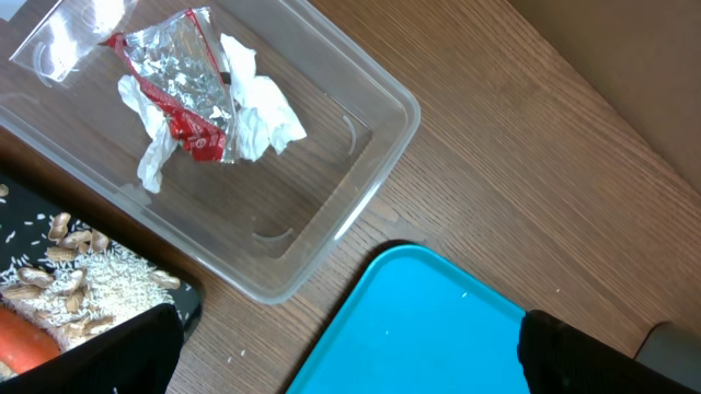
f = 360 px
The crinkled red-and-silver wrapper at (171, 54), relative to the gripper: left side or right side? Left.
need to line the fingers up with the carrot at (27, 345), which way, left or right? Left.
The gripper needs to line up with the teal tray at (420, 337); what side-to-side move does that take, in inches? 2.8 in right.
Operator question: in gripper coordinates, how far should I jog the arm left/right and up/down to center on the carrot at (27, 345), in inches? 10.3 in left, 6.3 in down.
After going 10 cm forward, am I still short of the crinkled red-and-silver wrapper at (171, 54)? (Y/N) Y.
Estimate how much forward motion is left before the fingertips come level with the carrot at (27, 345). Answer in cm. 13.1 cm.
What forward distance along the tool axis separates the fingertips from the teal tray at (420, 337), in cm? 19.4 cm.
